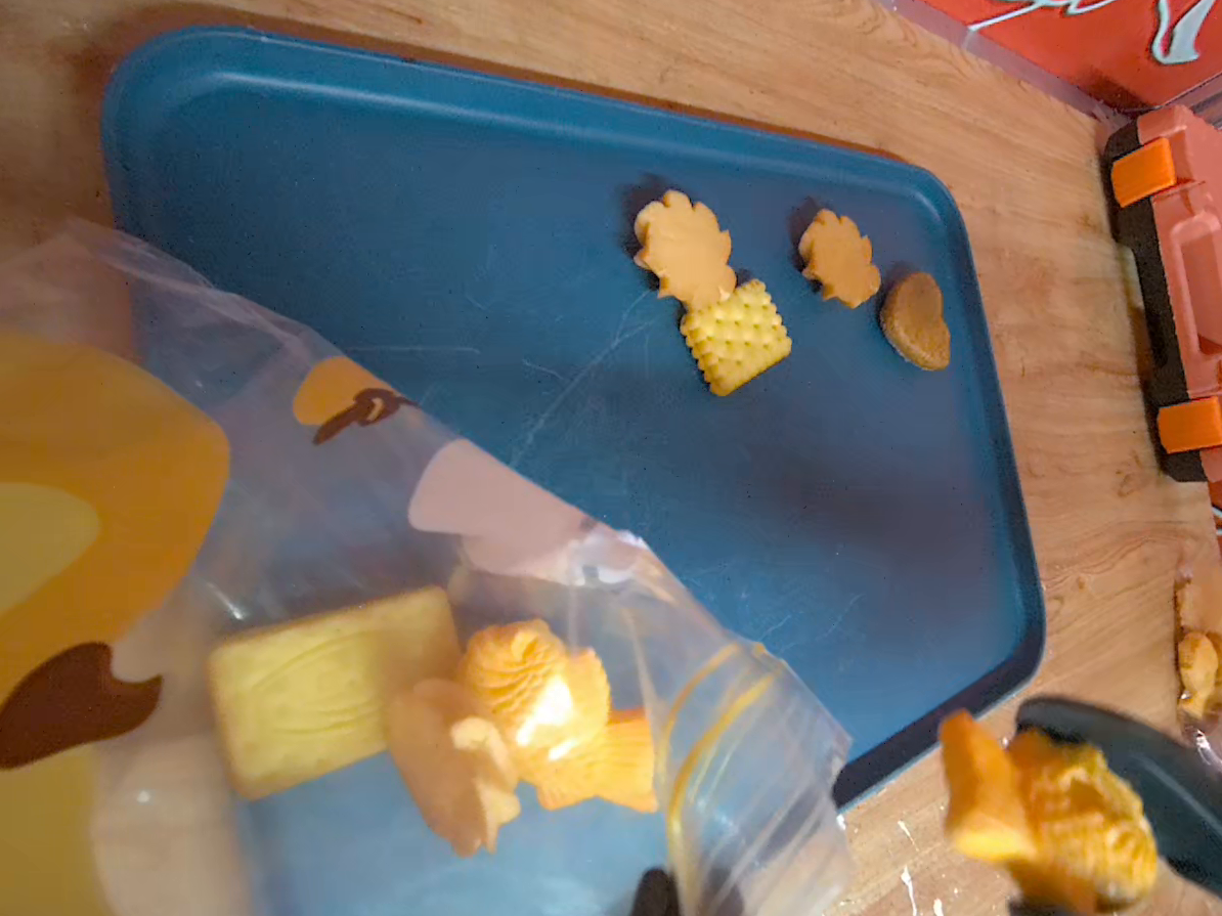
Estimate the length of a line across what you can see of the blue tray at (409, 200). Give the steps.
True size ≈ 40.5 cm
Edge pixels: (335, 47), (1043, 613)
Size in the image = sqrt((1043 - 335)^2 + (613 - 47)^2) = 906 px
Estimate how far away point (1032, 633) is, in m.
0.39
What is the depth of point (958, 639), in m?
0.35
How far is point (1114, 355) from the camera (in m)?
0.53
